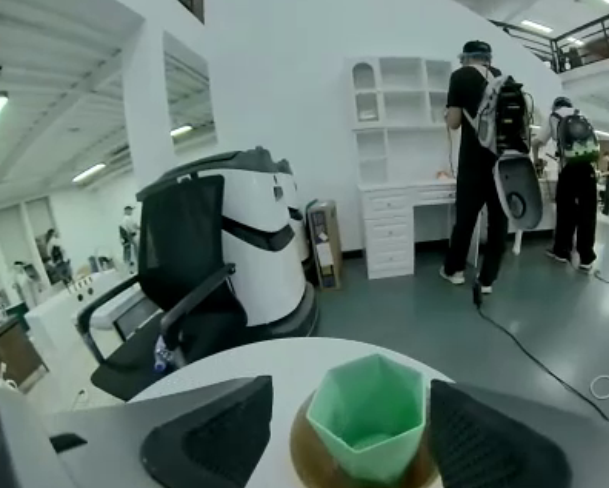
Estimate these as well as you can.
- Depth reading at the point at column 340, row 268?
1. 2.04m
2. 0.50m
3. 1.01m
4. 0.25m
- 1. 2.04m
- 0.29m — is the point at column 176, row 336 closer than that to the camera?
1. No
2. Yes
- 1. No
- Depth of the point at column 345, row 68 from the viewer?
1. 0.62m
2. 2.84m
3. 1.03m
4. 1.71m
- 4. 1.71m
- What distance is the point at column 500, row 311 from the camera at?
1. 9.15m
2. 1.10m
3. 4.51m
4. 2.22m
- 2. 1.10m
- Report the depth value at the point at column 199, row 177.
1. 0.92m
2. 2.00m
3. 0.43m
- 1. 0.92m
